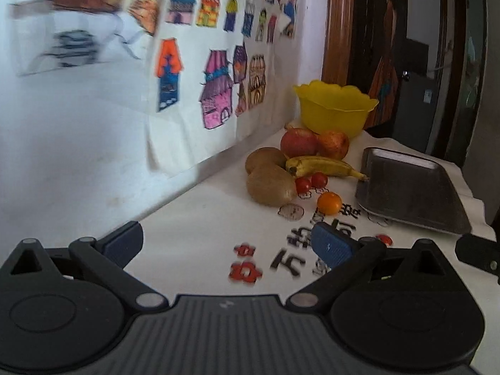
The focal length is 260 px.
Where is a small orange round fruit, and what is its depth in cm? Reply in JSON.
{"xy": [329, 203], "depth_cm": 31.9}
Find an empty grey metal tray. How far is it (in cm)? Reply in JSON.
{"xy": [410, 194], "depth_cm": 37.7}
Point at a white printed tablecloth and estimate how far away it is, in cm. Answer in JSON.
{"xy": [197, 233], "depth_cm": 28.0}
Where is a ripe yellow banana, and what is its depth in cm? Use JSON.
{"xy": [326, 166], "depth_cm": 41.4}
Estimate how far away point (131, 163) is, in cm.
26.5
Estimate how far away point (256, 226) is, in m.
0.300
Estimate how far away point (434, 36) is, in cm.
168.2
